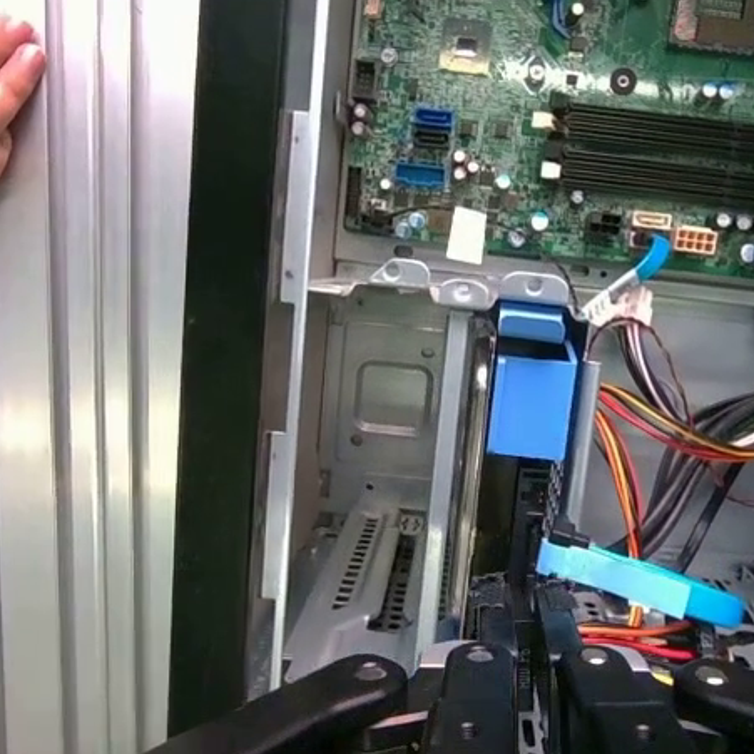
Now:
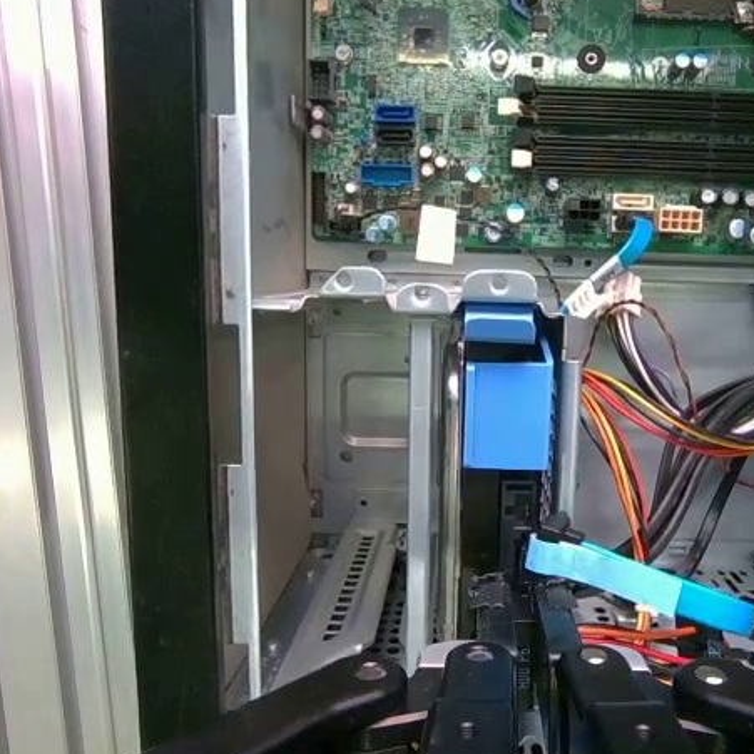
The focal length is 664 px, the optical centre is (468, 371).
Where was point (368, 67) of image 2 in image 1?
[411, 71]
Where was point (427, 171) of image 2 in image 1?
[459, 174]
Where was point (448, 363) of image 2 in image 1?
[478, 356]
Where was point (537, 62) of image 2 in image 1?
[571, 80]
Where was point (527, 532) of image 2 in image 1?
[539, 518]
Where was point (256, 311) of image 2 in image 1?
[309, 293]
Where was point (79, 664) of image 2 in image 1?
[80, 622]
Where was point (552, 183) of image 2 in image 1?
[577, 195]
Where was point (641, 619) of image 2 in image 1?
[632, 615]
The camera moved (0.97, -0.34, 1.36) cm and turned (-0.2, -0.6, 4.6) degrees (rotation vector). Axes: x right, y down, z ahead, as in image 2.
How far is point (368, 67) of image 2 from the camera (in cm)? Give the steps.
Same point in image 1: (411, 71)
Lens distortion: small
Corrected for the turn = (411, 71) rotated by (0.2, 0.6, -4.6) degrees = (394, 74)
Disparity in x = 394 - 368 = 26 px
Pixels from centre = 394 - 468 = -74 px
Depth = (focal length * move right - pixels from centre * move ahead) / disparity = (664 * 0.97 - (-74) * 1.36) / 26 = (644.08 - (-100.64)) / 26 = 744.72 / 26 = 28.6 cm
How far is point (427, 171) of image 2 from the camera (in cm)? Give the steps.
Same point in image 1: (459, 174)
Lens distortion: small
Corrected for the turn = (459, 174) rotated by (0.2, 0.6, -4.6) degrees = (450, 173)
Disparity in x = 450 - 427 = 23 px
Pixels from centre = 450 - 468 = -18 px
Depth = (focal length * move right - pixels from centre * move ahead) / disparity = (664 * 0.97 - (-18) * 1.36) / 23 = (644.08 - (-24.48)) / 23 = 668.56 / 23 = 29.1 cm
